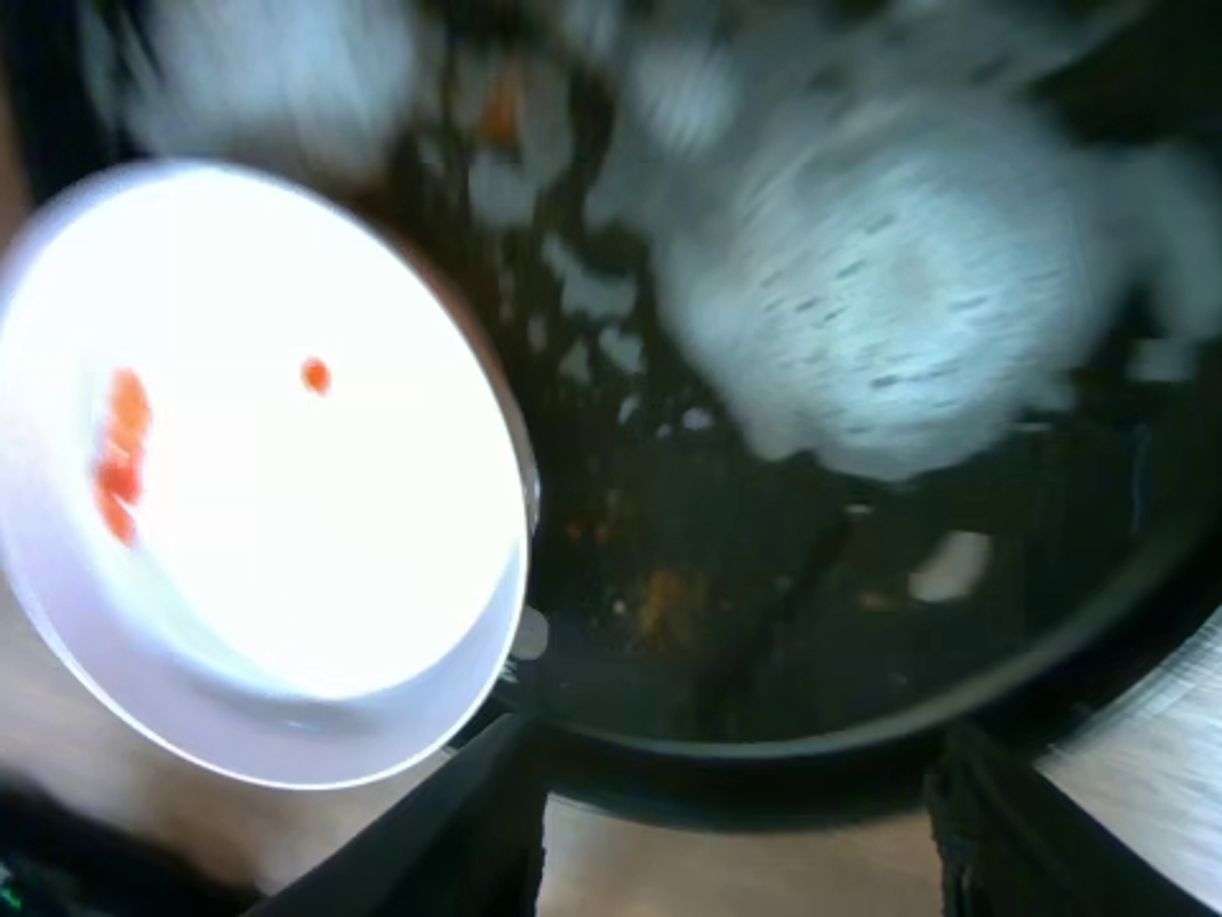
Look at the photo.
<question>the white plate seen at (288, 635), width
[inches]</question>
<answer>It's about 7.4 inches across.</answer>
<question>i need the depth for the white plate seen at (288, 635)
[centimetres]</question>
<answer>About 28.5 centimetres.</answer>
